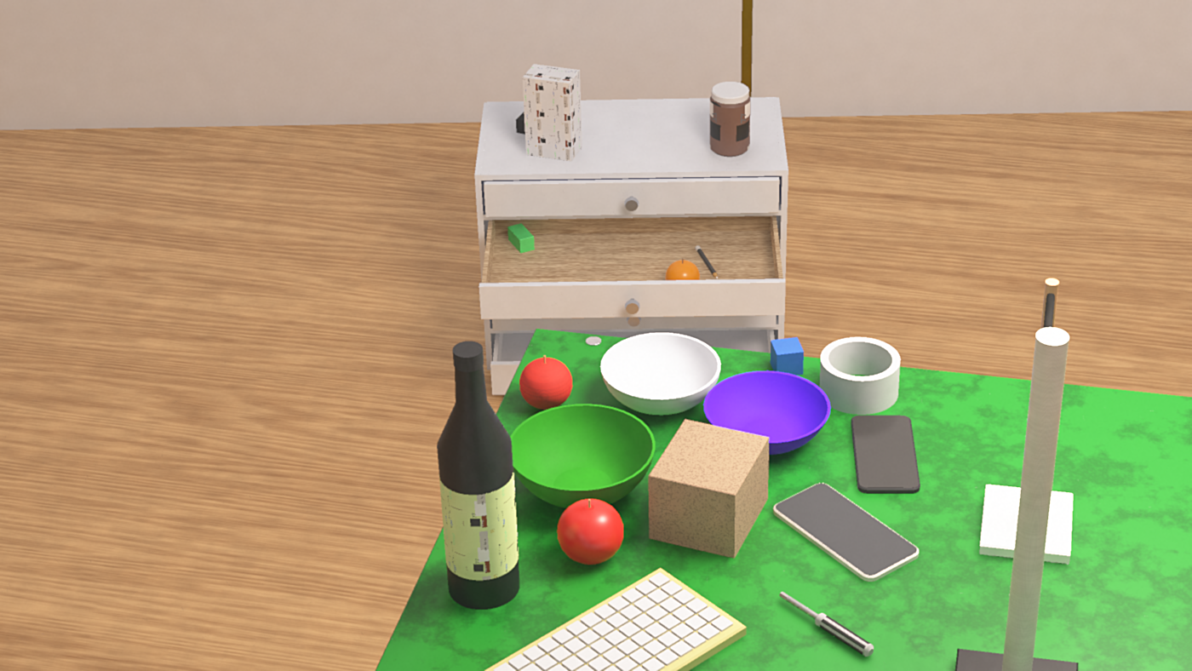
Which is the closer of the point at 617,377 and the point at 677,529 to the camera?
the point at 677,529

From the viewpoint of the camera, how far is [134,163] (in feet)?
16.668

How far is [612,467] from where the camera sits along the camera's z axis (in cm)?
243.5

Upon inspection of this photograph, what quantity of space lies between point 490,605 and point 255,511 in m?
1.763

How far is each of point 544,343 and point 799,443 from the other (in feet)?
1.312

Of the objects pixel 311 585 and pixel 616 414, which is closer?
pixel 616 414

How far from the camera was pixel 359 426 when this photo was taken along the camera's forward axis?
4144mm

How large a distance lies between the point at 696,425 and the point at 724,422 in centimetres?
13.7

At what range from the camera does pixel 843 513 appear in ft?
7.708

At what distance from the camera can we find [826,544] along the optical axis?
2305mm

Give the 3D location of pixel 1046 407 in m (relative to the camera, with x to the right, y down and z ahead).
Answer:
(0.404, 0.065, 1.922)

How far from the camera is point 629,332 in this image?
172.20 inches

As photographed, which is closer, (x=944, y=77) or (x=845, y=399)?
(x=845, y=399)

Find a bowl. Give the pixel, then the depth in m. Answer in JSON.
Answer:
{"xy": [581, 453], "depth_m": 2.452}

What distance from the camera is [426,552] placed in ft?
12.503

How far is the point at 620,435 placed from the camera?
96.21 inches

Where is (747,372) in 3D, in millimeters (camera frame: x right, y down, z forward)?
(179, 44, 2525)

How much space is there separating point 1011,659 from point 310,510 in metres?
2.056
